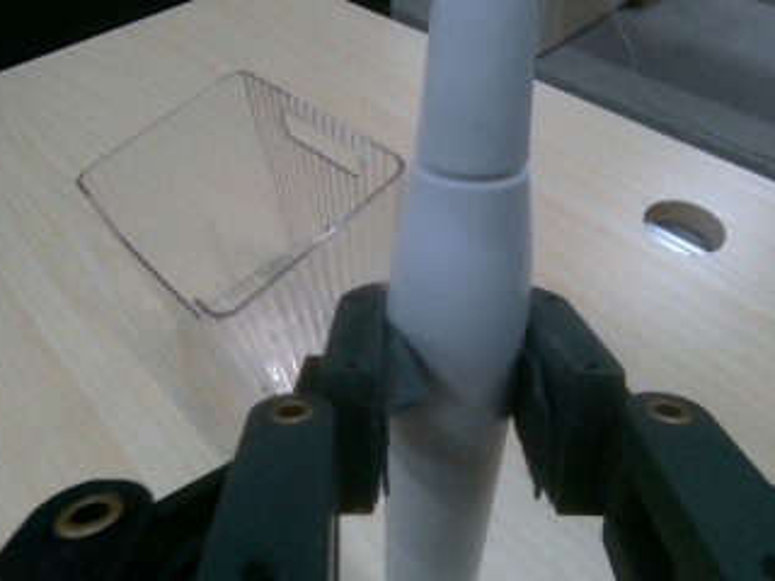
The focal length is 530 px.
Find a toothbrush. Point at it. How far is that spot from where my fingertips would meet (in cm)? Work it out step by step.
Where the fingertips would meet: at (440, 320), depth ≈ 11.2 cm
Toothbrush: at (461, 255), depth ≈ 7.8 cm
Forward = object depth − fingertip depth = 7.8 − 11.2 = -3.4 cm
Right of the fingertips ≈ 0.0 cm
Down from the fingertips ≈ -1.2 cm
Straight-line distance = √(forward² + right² + down²) = √((-3.4)² + 0.0² + (-1.2)²) = 3.6 cm
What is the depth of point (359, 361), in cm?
7.4
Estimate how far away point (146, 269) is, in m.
0.213
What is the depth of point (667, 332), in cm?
28.8
